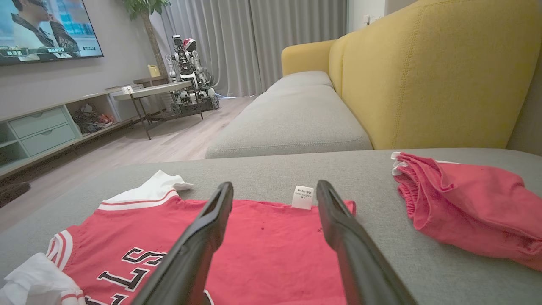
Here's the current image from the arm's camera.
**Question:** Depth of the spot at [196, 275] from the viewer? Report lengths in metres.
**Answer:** 0.067

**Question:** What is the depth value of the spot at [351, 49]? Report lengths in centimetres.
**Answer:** 111.9

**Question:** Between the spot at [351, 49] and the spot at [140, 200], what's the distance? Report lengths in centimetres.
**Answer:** 118.6

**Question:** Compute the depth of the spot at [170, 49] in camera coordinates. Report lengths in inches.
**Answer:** 139.5

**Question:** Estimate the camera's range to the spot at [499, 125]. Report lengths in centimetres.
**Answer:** 46.5

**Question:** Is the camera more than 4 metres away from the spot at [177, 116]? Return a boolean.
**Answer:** false

